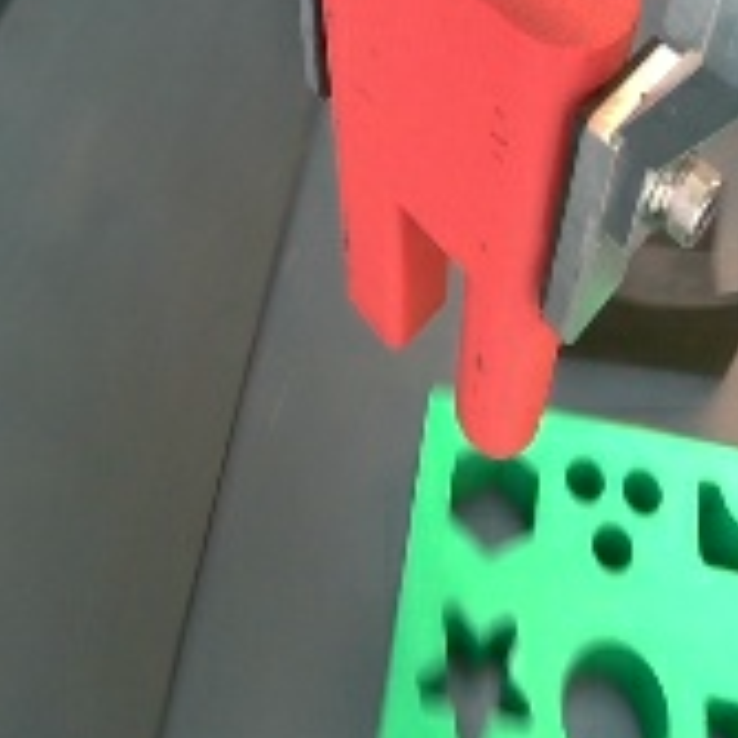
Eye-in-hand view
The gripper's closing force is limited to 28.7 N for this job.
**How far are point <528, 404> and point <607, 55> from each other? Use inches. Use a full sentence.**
The distance of point <528, 404> from point <607, 55> is about 3.2 inches.

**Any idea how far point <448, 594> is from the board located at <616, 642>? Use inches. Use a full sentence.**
distance from point <448, 594> to the board located at <616, 642> is roughly 3.4 inches

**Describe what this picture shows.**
A red piece with prongs pointing down is held between metal gripper jaws above a green board with shaped holes, on a dark grey surface.

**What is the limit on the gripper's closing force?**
The closing force is limited to 28.7 N.

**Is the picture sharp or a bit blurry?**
The picture is a bit blurry, with soft edges and little fine detail.

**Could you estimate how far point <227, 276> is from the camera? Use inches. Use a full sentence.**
Measured from the camera, point <227, 276> is 19.1 inches away.

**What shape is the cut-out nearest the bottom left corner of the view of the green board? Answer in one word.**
Star

